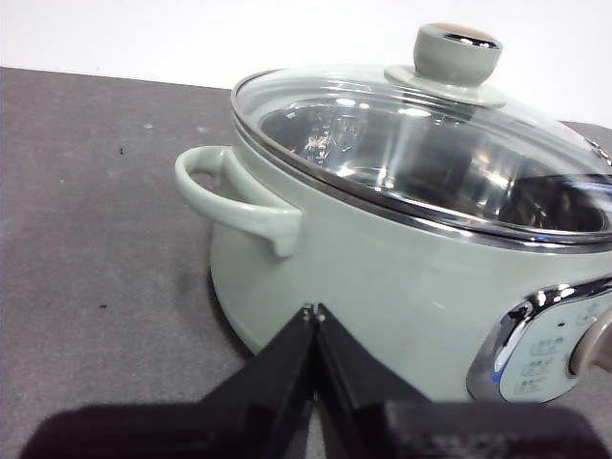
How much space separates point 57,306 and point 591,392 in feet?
1.189

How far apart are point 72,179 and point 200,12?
0.387 meters

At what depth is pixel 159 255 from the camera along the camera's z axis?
343 mm

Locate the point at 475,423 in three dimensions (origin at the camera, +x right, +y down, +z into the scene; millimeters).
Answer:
(21, 24, 54)

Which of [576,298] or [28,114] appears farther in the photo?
[28,114]

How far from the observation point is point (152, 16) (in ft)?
2.160

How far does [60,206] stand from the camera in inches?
14.78

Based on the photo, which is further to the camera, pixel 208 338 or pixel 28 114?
pixel 28 114

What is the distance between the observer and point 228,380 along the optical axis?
0.287 ft

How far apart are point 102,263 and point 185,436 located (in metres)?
0.305

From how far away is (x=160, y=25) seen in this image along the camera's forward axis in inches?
26.32

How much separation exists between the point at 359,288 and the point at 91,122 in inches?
18.09

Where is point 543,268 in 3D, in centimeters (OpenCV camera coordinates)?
(10.0, 1.6, 18.4)

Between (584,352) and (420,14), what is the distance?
70.0 cm

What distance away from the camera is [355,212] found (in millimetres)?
185

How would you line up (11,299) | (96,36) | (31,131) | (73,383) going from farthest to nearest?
(96,36), (31,131), (11,299), (73,383)

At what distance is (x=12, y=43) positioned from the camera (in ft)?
2.066

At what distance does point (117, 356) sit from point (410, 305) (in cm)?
17.7

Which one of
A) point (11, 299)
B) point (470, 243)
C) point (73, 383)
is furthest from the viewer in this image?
point (11, 299)

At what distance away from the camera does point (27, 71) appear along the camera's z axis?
2.092 feet

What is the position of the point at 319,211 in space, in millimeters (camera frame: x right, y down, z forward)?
(6, -8, 194)

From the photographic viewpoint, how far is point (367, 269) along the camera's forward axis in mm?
193

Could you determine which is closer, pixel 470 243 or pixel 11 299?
pixel 470 243
